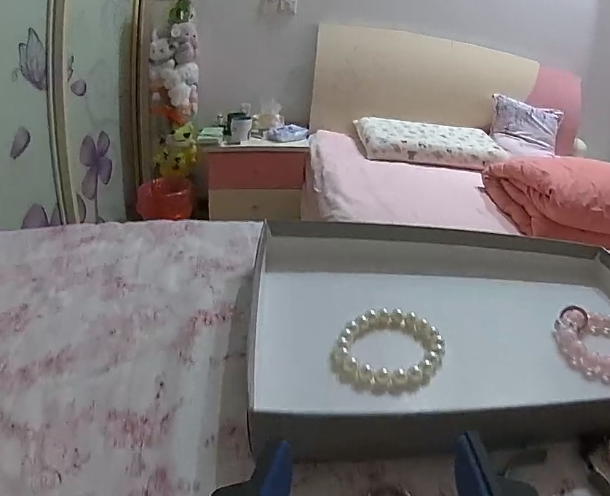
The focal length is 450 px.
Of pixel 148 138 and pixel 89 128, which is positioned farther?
pixel 148 138

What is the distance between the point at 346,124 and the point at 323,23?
1.789ft

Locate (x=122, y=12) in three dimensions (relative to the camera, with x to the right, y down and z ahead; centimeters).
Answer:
(-86.3, -111.2, 174.8)

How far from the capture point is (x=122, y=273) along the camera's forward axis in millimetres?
351

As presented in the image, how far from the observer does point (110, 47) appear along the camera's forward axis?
5.587 feet

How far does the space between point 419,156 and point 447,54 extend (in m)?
0.696

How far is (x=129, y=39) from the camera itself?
6.264ft

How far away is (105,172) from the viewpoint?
1813 millimetres

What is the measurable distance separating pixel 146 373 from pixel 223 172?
1.834m

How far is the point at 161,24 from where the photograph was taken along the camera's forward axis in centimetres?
188.1

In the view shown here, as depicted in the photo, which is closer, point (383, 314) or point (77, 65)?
point (383, 314)

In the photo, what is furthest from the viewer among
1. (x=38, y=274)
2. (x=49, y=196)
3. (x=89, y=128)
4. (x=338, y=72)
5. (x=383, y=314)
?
(x=338, y=72)

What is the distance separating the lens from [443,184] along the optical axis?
1655 mm

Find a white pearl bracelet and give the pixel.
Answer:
[387,350]

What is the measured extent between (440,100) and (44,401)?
2284 millimetres

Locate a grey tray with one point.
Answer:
[483,424]

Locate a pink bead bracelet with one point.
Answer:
(603, 348)

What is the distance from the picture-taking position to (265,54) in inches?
83.21

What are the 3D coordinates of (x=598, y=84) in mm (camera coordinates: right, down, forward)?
(1696, -1089, 2183)

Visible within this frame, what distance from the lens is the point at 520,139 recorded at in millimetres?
2116
